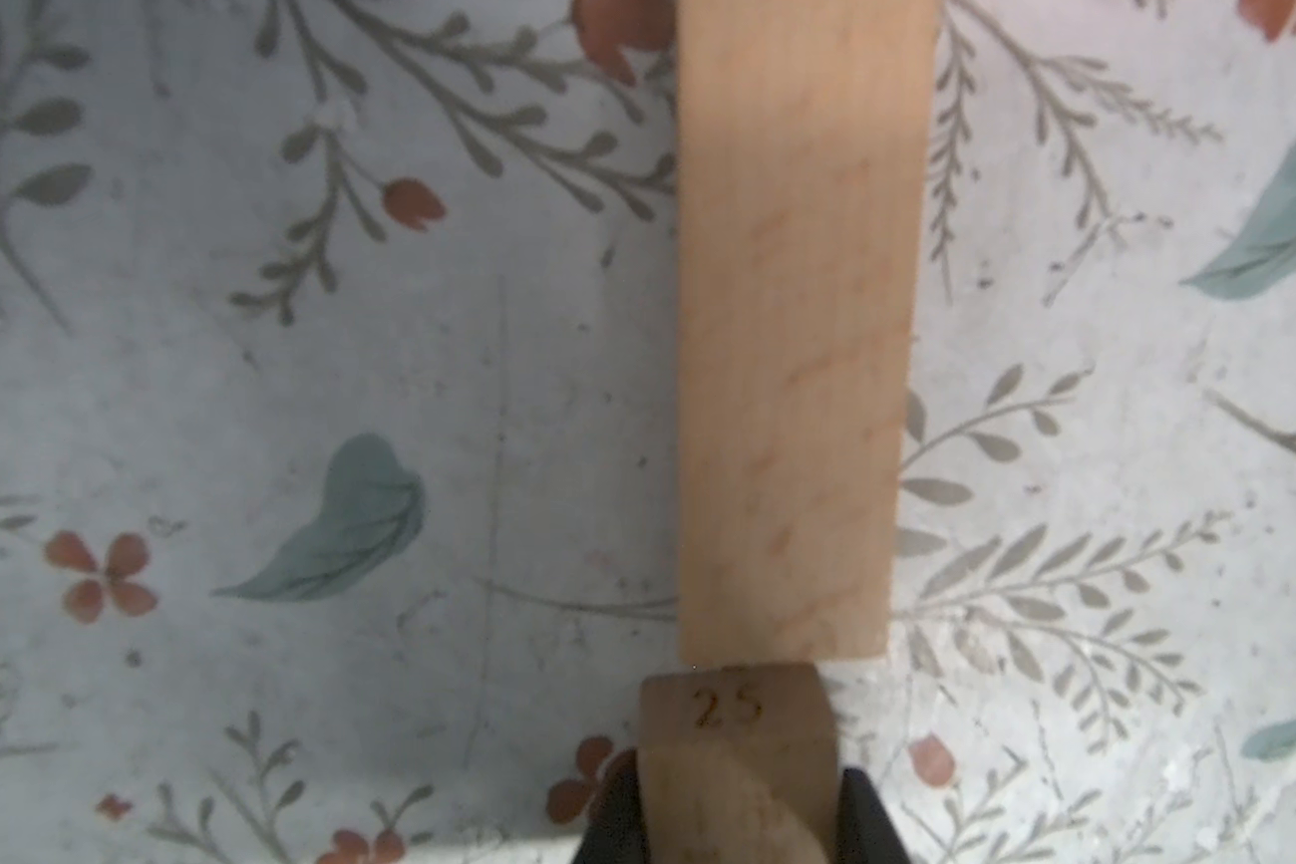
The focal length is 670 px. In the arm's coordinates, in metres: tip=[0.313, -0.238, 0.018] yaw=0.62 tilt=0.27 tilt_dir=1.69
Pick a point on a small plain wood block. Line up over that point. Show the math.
Small plain wood block: pixel (733, 789)
Spot straight below the gripper: (740, 803)
Error right in the picture ≈ -0.004 m
Error up in the picture ≈ 0.015 m
Picture right, in the arm's axes = (cos(yaw), sin(yaw)) = (cos(0.62), sin(0.62)) = (0.814, 0.581)
Picture up, in the arm's axes = (-sin(yaw), cos(yaw)) = (-0.581, 0.814)
Move = error right * picture right + error up * picture up = -0.004 * (0.814, 0.581) + 0.015 * (-0.581, 0.814) = (-0.012, 0.010) m
New position = tip + move = (0.313, -0.238) + (-0.012, 0.010) = (0.301, -0.228) m
Distance to move = sqrt((-0.012)^2 + 0.010^2) = 0.016 m
Lined up before moving (within 0.02 m)? 0.016 < 0.02, so yes
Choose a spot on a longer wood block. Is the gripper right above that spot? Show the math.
Longer wood block: pixel (794, 272)
Spot straight below the gripper: (740, 803)
Error right in the picture ≈ 0.003 m
Error up in the picture ≈ 0.069 m
Picture right, in the arm's axes = (cos(yaw), sin(yaw)) = (cos(0.62), sin(0.62)) = (0.814, 0.581)
Picture up, in the arm's axes = (-sin(yaw), cos(yaw)) = (-0.581, 0.814)
Move = error right * picture right + error up * picture up = 0.003 * (0.814, 0.581) + 0.069 * (-0.581, 0.814) = (-0.038, 0.058) m
New position = tip + move = (0.313, -0.238) + (-0.038, 0.058) = (0.275, -0.180) m
Distance to move = sqrt((-0.038)^2 + 0.058^2) = 0.069 m
Lined up (within 0.02 m)? 0.069 >= 0.02, so no
